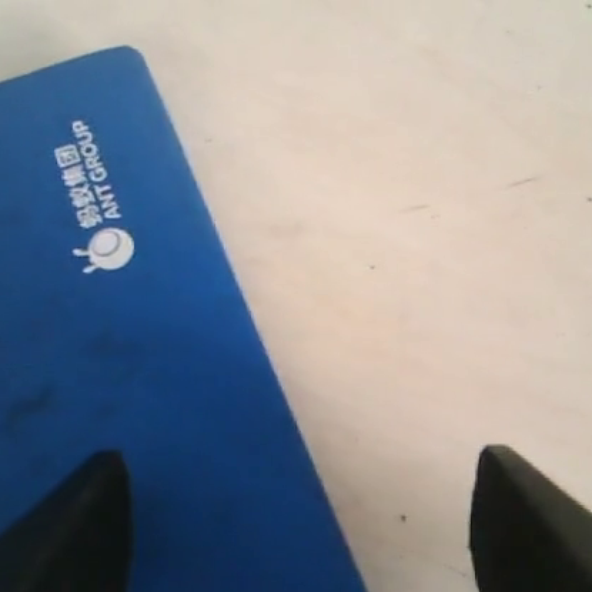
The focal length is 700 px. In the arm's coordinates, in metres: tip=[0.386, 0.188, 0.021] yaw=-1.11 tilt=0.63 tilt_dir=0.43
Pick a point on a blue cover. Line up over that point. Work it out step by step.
Blue cover: at (22, 385)
Spot straight below the gripper: (311, 507)
Gap right in the picture ≈ -0.052 m
Gap up in the picture ≈ 0.020 m
Picture right, in the arm's axes = (cos(yaw), sin(yaw)) = (cos(-1.11), sin(-1.11)) = (0.445, -0.896)
Picture up, in the arm's axes = (-sin(yaw), cos(yaw)) = (0.896, 0.445)
Move = gap right × picture right + gap up × picture up = -0.052 × (0.445, -0.896) + 0.020 × (0.896, 0.445) = (-0.005, 0.055) m
Target = tip + move = (0.386, 0.188) + (-0.005, 0.055) = (0.381, 0.243) m
Distance to move = √((-0.005)² + 0.055²) = 0.055 m
Lined up to begin with (within 0.02 m)? 0.055 ≥ 0.02, so no
